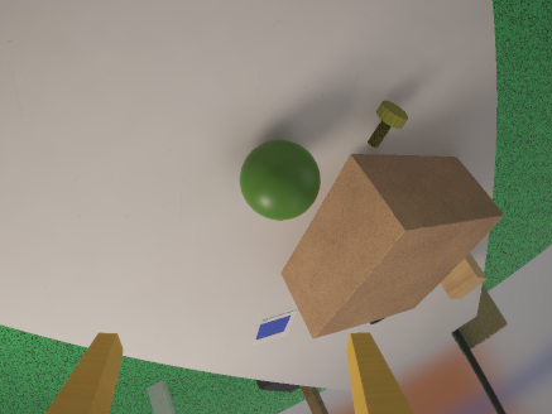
distance from camera to pixel (47, 130)? Answer: 22.1cm
If you measured straight from the box at (385, 239) to the bolt at (388, 120) with a ruler, what would you get? Answer: 9.2cm
Along the viewing direction, how far away is the cube at (464, 278)? Answer: 65.7cm
